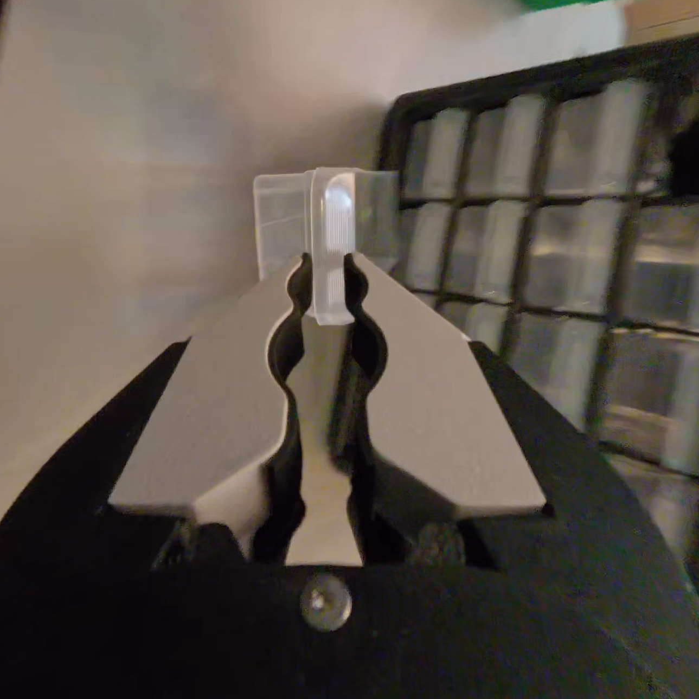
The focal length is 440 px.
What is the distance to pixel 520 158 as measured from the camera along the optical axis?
0.783ft

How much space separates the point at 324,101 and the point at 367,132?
4.5 centimetres

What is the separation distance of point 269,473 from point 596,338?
0.654 feet

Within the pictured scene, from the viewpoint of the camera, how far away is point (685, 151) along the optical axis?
7.69 inches

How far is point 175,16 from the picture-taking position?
0.177 metres

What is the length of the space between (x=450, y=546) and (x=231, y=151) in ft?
0.701

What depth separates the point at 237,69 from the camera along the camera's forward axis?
20.5 centimetres

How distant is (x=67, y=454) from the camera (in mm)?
70

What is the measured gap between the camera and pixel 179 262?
0.208 m

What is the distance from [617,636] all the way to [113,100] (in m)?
0.220

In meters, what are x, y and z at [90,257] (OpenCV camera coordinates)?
(-0.111, -0.041, 0.177)

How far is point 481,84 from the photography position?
0.805 ft

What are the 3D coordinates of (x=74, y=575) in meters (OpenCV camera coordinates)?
(-0.035, 0.028, 0.057)

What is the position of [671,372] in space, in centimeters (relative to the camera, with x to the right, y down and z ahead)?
(13.8, 0.8, 19.7)

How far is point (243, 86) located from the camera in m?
0.210

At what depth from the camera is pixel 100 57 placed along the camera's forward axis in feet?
0.525
